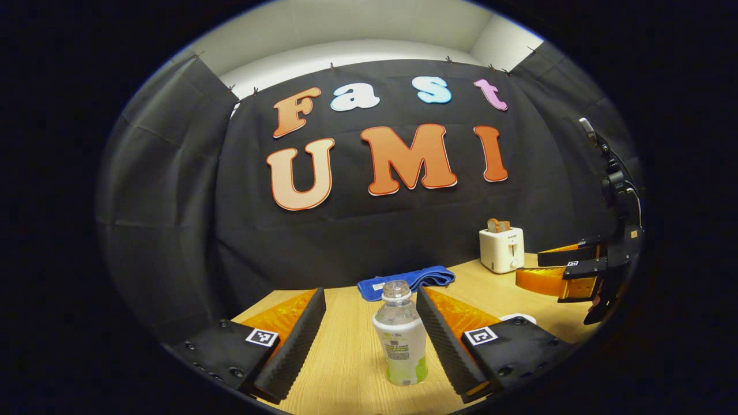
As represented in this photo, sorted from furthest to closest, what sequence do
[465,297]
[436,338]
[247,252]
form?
[247,252], [465,297], [436,338]

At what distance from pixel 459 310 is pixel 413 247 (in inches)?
23.70

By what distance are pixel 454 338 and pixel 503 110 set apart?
1.123 metres

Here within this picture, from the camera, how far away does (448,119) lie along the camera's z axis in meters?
0.655

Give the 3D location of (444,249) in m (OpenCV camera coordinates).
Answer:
(0.307, 0.174, 0.679)

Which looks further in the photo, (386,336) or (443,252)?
(443,252)

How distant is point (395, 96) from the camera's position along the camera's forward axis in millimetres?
662

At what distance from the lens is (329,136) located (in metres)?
0.663

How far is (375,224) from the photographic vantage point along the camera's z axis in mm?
661

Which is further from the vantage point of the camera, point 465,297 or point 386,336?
point 465,297

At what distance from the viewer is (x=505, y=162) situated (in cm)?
63.5

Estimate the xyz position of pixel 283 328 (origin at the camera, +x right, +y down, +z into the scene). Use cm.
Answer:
(-4.9, 7.7, 7.7)

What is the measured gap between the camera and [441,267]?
65.4cm

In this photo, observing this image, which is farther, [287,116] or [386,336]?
[287,116]

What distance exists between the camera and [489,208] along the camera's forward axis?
2.112 ft

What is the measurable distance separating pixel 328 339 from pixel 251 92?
140.1cm

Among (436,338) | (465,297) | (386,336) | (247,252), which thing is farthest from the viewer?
(247,252)

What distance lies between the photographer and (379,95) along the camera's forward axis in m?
0.666

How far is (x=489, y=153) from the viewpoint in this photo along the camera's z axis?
0.637m

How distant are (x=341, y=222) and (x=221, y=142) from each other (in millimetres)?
824

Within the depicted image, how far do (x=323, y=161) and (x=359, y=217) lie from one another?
27.3 centimetres

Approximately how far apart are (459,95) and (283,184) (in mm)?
942

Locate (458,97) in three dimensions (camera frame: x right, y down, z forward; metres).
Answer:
(0.441, -0.631, 0.654)
